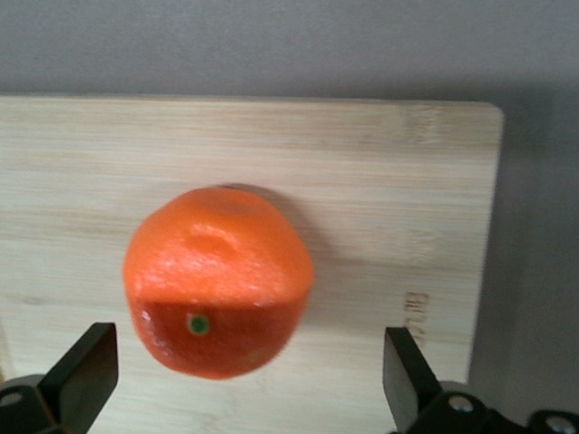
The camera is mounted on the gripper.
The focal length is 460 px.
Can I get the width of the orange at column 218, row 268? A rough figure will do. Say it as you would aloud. three inches
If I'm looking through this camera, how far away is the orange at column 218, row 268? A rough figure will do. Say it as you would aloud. six inches
